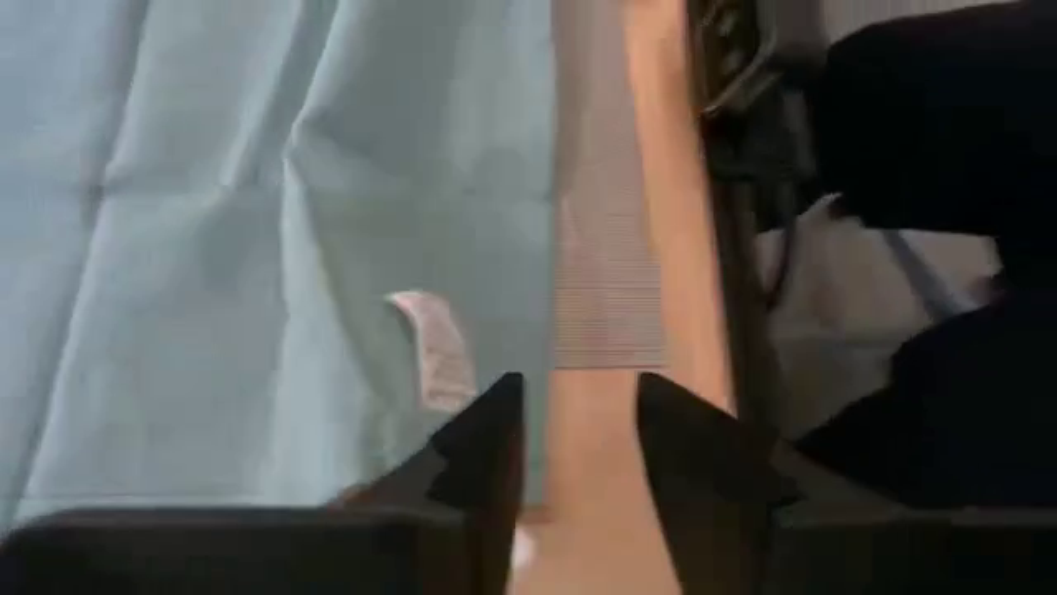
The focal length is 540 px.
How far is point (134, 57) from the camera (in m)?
0.198
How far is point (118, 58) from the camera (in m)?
0.196
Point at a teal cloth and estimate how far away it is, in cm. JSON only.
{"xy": [276, 156], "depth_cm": 19.8}
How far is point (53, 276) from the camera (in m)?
0.172
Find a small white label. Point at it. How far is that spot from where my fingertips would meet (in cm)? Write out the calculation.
Where the fingertips would meet: at (582, 396), depth ≈ 11.0 cm
Small white label: at (446, 377), depth ≈ 19.0 cm
Forward = object depth - fingertip depth = 19.0 - 11.0 = 8.0 cm
Right of the fingertips ≈ -4.1 cm
Down from the fingertips ≈ 0.7 cm
Straight-line distance = √(forward² + right² + down²) = √(8.0² + (-4.1)² + 0.7²) = 9.0 cm
